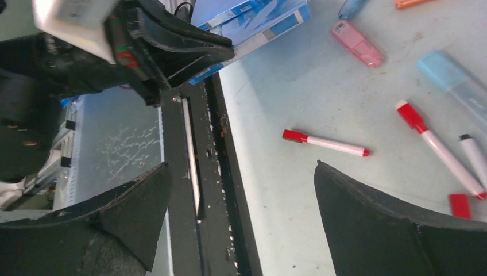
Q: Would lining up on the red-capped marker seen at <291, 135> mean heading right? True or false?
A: true
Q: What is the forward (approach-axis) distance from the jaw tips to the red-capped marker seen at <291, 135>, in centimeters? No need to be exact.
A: 12 cm or so.
